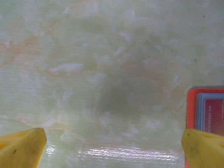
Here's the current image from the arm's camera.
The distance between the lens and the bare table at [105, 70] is 13.6 cm.
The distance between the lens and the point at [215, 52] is 14.8 cm.
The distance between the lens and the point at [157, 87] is 14.2 cm.
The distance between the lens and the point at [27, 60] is 12.8 cm.
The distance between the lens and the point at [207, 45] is 14.7 cm.
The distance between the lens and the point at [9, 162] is 6.3 cm.
